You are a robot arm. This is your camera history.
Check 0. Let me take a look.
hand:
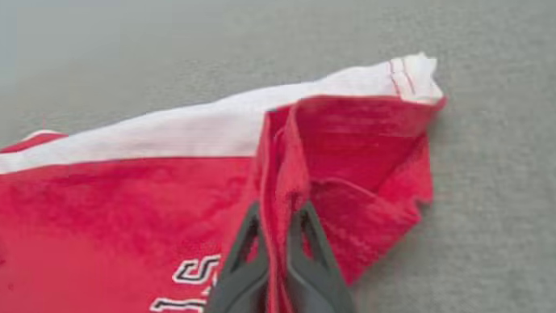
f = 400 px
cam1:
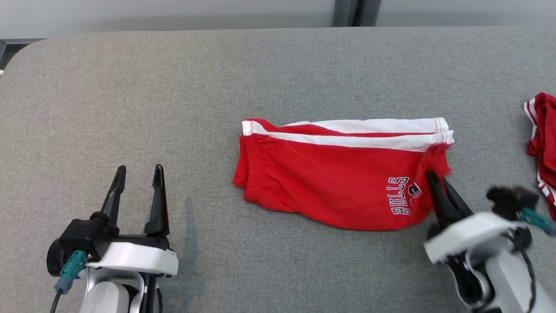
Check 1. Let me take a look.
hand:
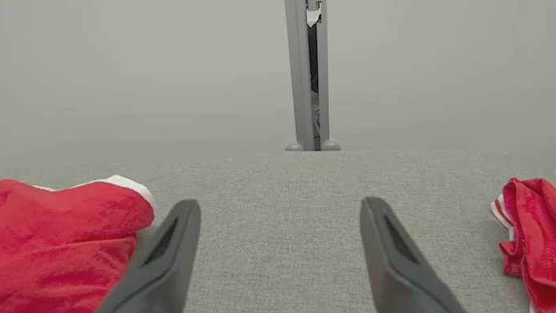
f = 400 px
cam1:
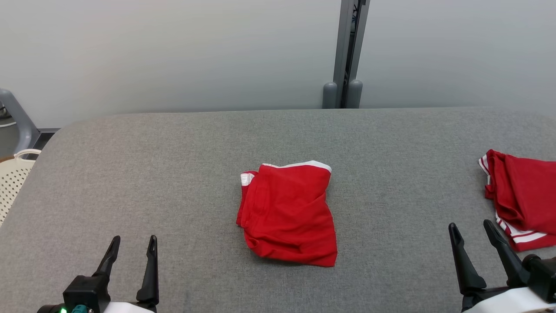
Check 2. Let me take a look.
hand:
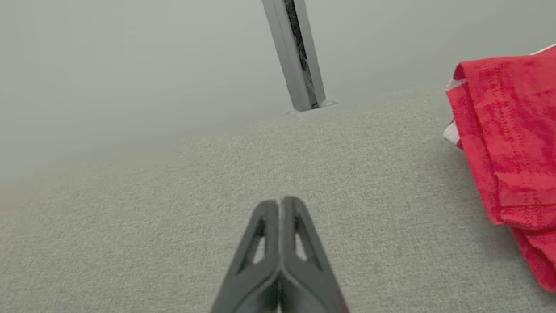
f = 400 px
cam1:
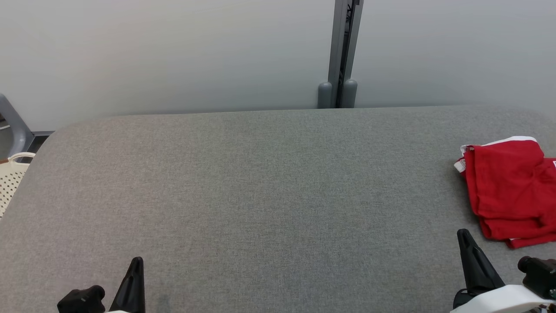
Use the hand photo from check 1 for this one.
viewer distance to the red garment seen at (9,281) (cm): 24.6
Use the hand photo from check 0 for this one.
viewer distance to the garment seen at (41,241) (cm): 16.4
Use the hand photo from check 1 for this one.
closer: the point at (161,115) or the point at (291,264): point at (291,264)
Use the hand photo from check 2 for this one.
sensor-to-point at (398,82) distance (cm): 75.5
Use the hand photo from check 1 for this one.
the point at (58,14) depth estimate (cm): 75.8
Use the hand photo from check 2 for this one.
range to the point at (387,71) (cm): 75.0
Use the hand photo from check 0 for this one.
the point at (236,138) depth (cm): 15.5
